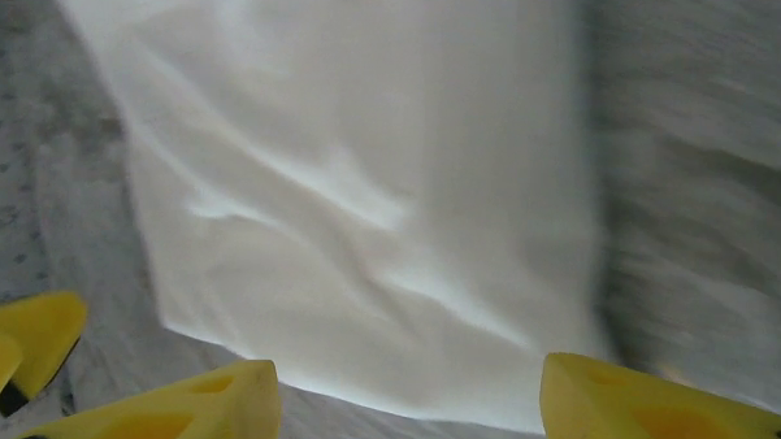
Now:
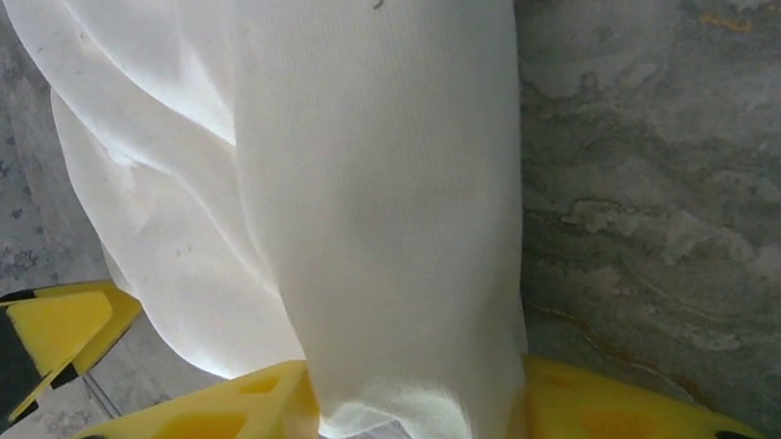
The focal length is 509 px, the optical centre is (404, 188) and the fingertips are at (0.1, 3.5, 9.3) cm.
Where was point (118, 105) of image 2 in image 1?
[227, 171]
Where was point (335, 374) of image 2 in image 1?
[437, 384]
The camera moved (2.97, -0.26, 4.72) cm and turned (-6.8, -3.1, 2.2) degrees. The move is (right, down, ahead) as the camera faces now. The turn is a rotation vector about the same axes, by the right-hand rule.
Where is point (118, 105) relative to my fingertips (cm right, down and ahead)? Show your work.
Same point in image 1: (227, 171)
Lens distortion: small
Without the rotation = (227, 171) rotated by (6.8, 3.1, -2.2) degrees = (254, 117)
Parallax in x = 254 - 118 = 136 px
Pixels from centre = 254 - 404 = -150 px
Depth = (focal length * move right - pixels from centre * move ahead) / parallax = (509 * 2.97 - (-150) * 4.72) / 136 = (1511.73 - (-708)) / 136 = 2219.73 / 136 = 16.3 cm
Right of the camera = (x - centre x) * depth / focal length = (118 - 404) * 16.3 / 509 = -9.2 cm
Down from the camera = (y - centre y) * depth / focal length = (105 - 188) * 16.3 / 509 = -2.7 cm
Offset = (right, down, depth) - fingertips = (-9.2, -2.7, 16.3) - (0.1, 3.5, 9.3) = (-9.3, -6.2, 7.0) cm
Would the fingertips close on that exact spot? no
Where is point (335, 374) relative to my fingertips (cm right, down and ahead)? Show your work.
Same point in image 1: (437, 384)
Lens distortion: small
Without the rotation = (437, 384) rotated by (6.8, 3.1, -2.2) degrees = (469, 316)
Parallax in x = 469 - 335 = 134 px
Pixels from centre = 469 - 404 = 65 px
Depth = (focal length * move right - pixels from centre * move ahead) / parallax = (509 * 2.97 - 65 * 4.72) / 134 = (1511.73 - 306.8) / 134 = 1204.93 / 134 = 9.0 cm
Right of the camera = (x - centre x) * depth / focal length = (335 - 404) * 9.0 / 509 = -1.2 cm
Down from the camera = (y - centre y) * depth / focal length = (374 - 188) * 9.0 / 509 = 3.3 cm
Offset = (right, down, depth) - fingertips = (-1.2, 3.3, 9.0) - (0.1, 3.5, 9.3) = (-1.3, -0.2, -0.3) cm
Would the fingertips close on that exact spot? yes
